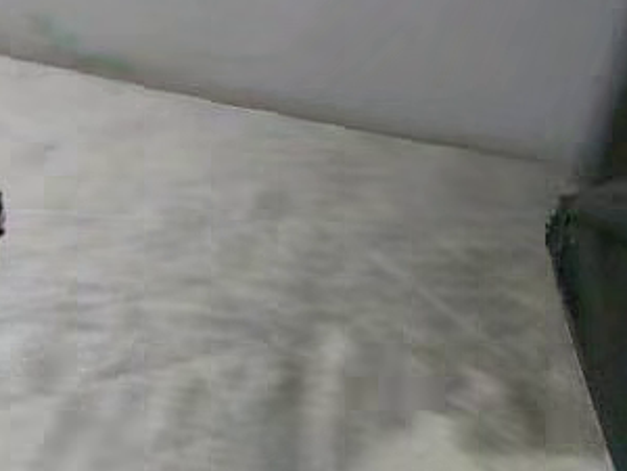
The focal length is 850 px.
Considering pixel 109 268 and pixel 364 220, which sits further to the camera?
pixel 364 220

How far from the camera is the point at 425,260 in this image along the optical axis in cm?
93.3

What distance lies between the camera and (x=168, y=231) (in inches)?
35.24

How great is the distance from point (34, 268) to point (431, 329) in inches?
14.91

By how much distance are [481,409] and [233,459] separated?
223 millimetres

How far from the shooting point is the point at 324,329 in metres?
0.801

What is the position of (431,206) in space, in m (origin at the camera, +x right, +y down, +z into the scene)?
(0.137, -0.036, 1.038)

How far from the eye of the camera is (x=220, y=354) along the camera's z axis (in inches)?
29.26

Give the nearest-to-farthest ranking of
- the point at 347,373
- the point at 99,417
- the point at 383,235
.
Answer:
the point at 99,417, the point at 347,373, the point at 383,235

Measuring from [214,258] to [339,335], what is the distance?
0.514 feet

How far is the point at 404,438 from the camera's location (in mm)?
592

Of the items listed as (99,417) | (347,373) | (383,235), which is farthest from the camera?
(383,235)

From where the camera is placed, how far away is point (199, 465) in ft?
2.073

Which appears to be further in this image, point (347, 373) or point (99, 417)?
point (347, 373)

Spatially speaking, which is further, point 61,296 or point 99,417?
point 61,296

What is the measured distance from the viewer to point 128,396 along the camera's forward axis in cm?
67.7

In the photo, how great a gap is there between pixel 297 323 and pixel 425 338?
0.119 meters

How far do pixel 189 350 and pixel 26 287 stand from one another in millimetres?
167

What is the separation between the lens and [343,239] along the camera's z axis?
3.095 ft

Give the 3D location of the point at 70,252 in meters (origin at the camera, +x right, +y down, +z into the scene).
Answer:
(-0.241, 0.017, 0.829)

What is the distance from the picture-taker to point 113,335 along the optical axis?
737 mm

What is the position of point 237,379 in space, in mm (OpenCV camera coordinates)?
(-65, 119, 721)

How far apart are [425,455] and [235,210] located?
0.461 m
